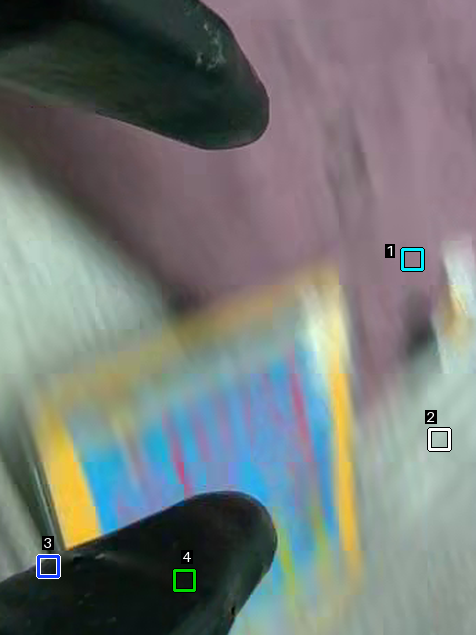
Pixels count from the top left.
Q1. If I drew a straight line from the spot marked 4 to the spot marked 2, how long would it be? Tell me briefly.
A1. A string stretched from the spot marked 4 to the spot marked 2 would measure 37.1cm.

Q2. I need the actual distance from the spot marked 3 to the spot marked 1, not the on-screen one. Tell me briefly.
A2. Straight-line distance, the spot marked 3 to the spot marked 1: 28.3cm.

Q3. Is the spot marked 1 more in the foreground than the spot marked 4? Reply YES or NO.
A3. NO

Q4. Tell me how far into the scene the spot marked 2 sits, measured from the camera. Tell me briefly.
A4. The estimated depth of the spot marked 2 from the camera is 41.1cm.

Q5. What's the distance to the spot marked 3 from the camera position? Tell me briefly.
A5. The distance from the camera to the spot marked 3 is 8.3cm.

